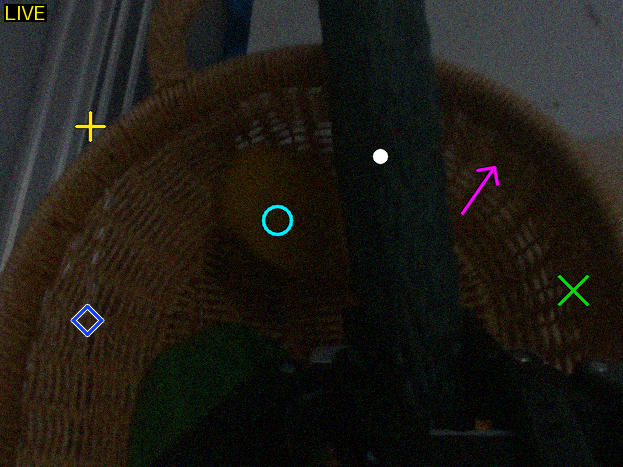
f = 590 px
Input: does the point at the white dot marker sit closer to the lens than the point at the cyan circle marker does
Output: Yes
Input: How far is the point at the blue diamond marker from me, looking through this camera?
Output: Around 0.287 m
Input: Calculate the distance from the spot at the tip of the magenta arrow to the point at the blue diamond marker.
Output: Around 0.203 m
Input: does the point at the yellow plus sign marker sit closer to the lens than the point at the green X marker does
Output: No
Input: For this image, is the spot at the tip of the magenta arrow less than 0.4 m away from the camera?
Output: Yes
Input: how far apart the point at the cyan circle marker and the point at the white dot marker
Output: Around 0.114 m
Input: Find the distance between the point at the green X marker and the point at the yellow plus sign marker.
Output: Around 0.314 m
